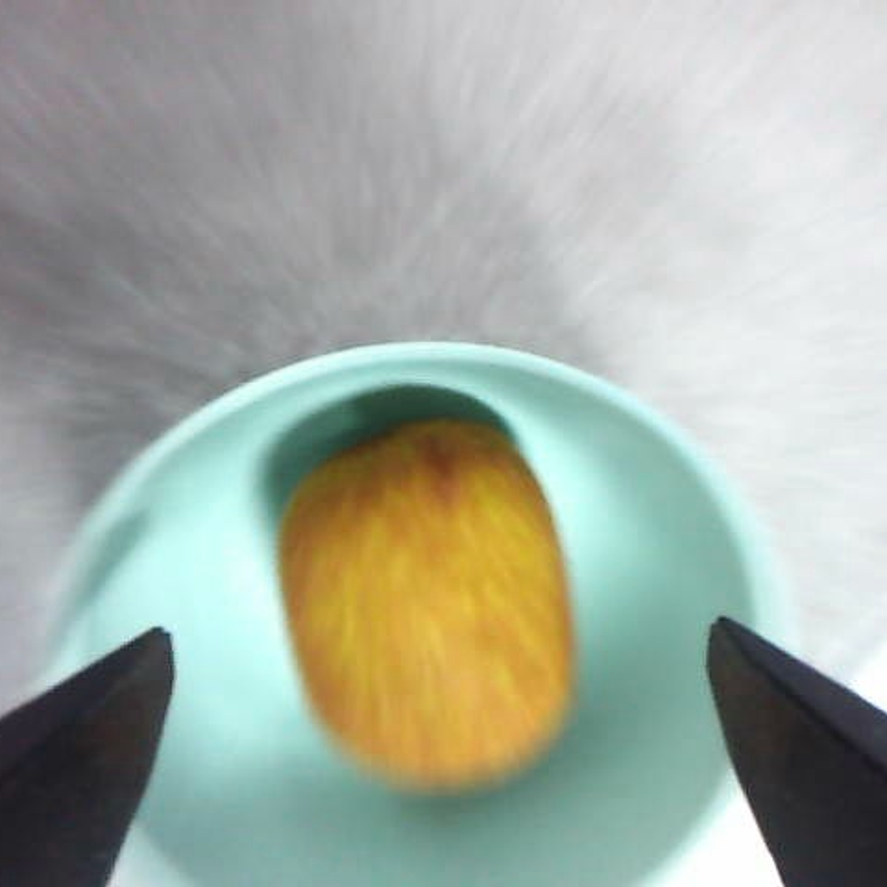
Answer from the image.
| required jaw opening for the orange-brown fruit (cm) | 5 |
| the mint-teal bowl depth estimate (cm) | 20 |
